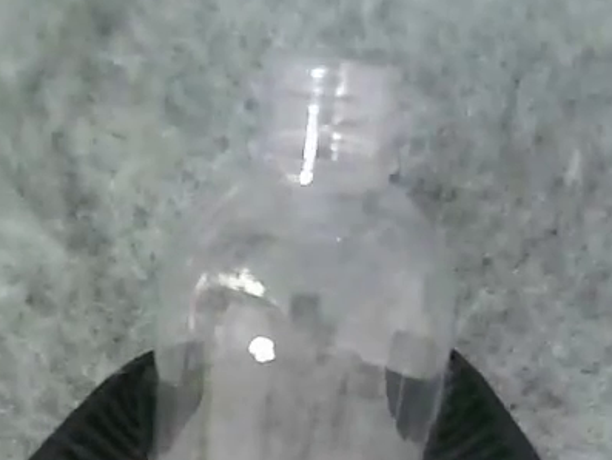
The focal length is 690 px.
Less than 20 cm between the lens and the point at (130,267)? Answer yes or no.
yes

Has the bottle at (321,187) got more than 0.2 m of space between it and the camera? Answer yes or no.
no

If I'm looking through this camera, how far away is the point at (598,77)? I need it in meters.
About 0.126 m from the camera.

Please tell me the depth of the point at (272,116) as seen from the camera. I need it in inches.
That's 4.9 in.

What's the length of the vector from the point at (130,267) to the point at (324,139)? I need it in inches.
Best guess: 1.7 in.

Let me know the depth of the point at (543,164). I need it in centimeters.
Close to 13.0 cm.

